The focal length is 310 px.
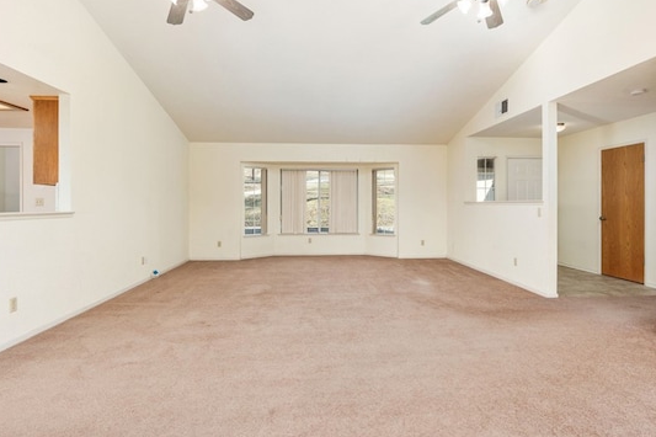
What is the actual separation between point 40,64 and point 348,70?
3.23 m

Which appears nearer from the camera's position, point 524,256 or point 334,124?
point 524,256

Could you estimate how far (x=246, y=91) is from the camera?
4501mm

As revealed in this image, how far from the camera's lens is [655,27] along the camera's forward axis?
95.7 inches

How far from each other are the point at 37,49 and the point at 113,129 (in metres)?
1.10

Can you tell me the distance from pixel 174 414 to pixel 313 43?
3771 millimetres

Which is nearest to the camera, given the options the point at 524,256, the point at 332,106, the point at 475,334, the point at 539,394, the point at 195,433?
the point at 195,433

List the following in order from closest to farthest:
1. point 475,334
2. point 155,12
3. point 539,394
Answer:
point 539,394 → point 475,334 → point 155,12

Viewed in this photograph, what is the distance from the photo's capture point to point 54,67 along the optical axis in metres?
2.86

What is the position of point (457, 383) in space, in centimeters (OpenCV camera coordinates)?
(80, 101, 193)

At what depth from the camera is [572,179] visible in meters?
5.33

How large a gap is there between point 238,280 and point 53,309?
212cm

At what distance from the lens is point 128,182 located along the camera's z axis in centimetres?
400

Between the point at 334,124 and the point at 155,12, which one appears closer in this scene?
the point at 155,12

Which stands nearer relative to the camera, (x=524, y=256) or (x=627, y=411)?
(x=627, y=411)

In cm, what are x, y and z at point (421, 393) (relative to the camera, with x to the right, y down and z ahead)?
(55, 102, 184)

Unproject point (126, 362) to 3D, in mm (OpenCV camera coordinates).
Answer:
(-1418, 1009, 2227)

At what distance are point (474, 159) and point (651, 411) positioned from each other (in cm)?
459

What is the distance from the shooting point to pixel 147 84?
170 inches

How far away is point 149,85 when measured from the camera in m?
4.34

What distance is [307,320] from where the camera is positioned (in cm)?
300

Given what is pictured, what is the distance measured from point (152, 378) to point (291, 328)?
113cm

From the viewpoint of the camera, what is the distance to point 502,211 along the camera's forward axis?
4547 millimetres
